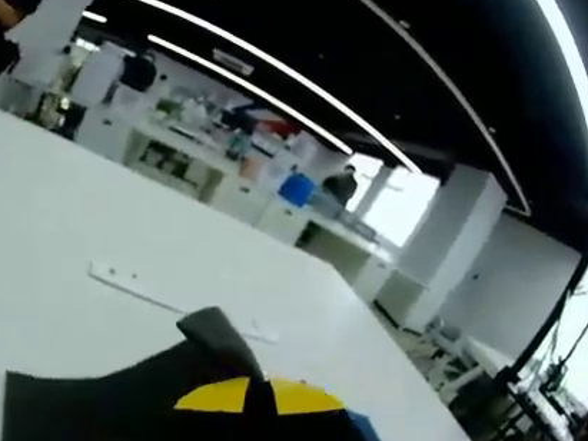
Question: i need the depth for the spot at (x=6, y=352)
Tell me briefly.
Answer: The spot at (x=6, y=352) lies at roughly 14.6cm from the camera.

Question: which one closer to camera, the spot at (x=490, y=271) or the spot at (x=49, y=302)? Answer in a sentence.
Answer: When the spot at (x=490, y=271) and the spot at (x=49, y=302) are compared by distance to the camera, the closer is the spot at (x=49, y=302).

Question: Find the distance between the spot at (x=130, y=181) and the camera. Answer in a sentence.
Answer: The camera sees the spot at (x=130, y=181) at a depth of 73.7cm.

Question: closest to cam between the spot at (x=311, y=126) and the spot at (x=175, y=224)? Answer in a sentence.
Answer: Out of the spot at (x=311, y=126) and the spot at (x=175, y=224), closest to the camera is the spot at (x=175, y=224).

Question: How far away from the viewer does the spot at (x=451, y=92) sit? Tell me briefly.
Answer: The spot at (x=451, y=92) appears at a camera distance of 278.2cm.

